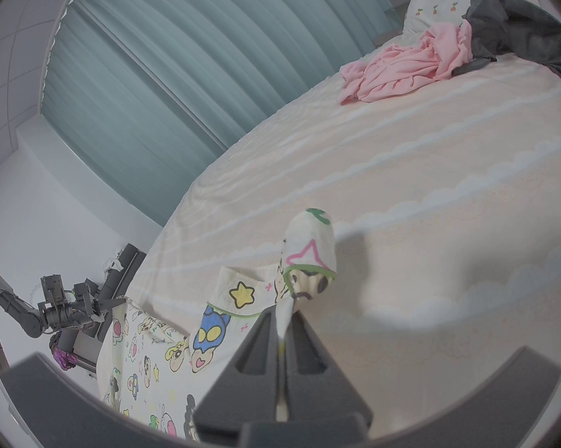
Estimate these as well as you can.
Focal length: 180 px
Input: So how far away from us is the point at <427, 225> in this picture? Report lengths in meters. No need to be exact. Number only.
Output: 0.10
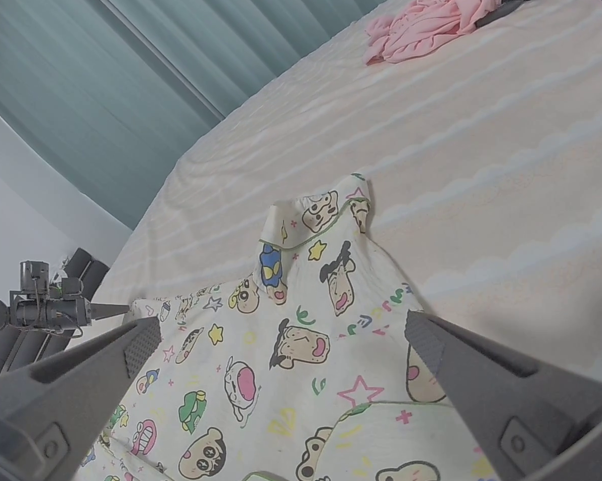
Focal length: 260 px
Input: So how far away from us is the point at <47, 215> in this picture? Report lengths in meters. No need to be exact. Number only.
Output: 1.61
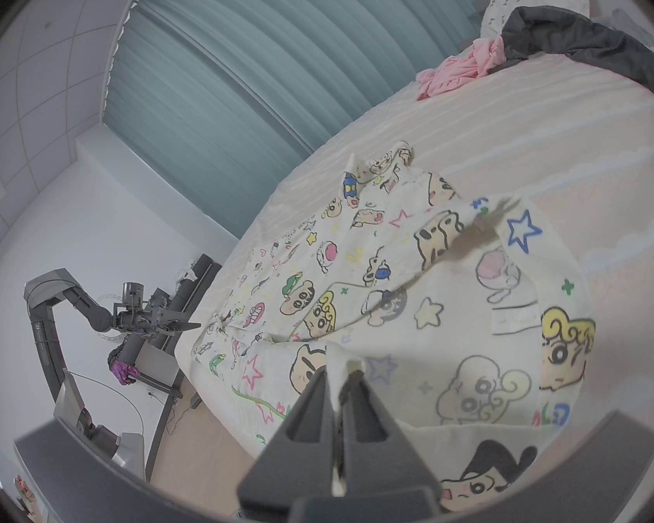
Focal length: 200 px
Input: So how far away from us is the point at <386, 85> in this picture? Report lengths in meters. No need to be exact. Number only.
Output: 1.02
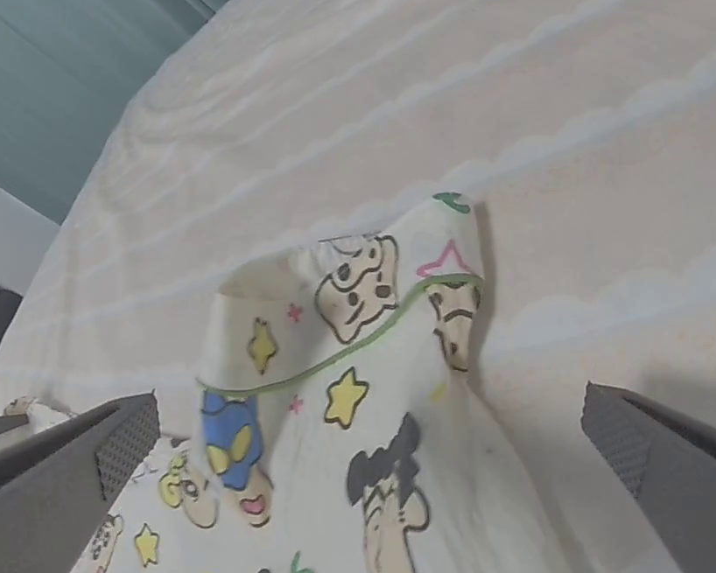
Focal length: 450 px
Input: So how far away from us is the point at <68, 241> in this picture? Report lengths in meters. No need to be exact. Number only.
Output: 0.80
